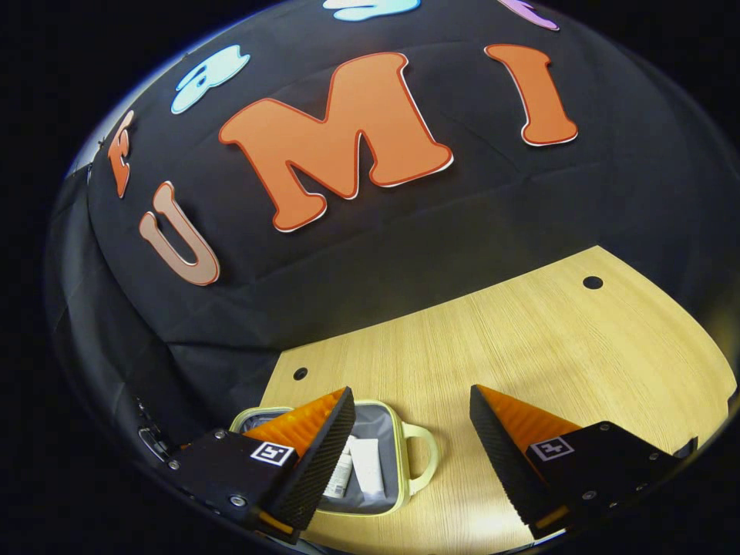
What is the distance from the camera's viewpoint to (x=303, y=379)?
64.0 cm

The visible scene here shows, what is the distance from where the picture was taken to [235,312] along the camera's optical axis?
628mm

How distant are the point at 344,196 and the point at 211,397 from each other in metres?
0.996

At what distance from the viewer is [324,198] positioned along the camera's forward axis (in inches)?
17.42

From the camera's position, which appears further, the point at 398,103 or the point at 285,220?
the point at 285,220

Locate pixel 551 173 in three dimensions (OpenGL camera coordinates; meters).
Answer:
(0.382, 0.265, -0.388)

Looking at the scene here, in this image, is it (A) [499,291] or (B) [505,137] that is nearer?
(B) [505,137]

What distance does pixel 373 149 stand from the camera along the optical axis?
38.2 centimetres

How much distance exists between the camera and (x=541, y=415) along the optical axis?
3.22 inches

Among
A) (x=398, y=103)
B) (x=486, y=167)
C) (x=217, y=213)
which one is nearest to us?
(x=398, y=103)

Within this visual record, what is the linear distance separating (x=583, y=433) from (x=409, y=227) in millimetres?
476

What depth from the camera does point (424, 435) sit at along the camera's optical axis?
35.2 centimetres

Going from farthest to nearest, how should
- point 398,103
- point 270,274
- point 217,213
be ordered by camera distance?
1. point 270,274
2. point 217,213
3. point 398,103

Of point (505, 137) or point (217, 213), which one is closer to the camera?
point (505, 137)

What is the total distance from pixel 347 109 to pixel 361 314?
54.4 cm

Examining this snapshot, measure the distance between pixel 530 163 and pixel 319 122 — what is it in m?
0.419

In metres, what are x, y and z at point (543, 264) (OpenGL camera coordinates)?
(0.467, 0.046, -0.556)

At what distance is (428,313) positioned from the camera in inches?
25.68

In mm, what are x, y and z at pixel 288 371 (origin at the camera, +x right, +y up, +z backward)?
(-263, -328, -697)

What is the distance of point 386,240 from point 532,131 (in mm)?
410

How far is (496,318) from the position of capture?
1.722 feet

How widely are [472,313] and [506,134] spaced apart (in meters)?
0.477

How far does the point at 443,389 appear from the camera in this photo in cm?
43.5
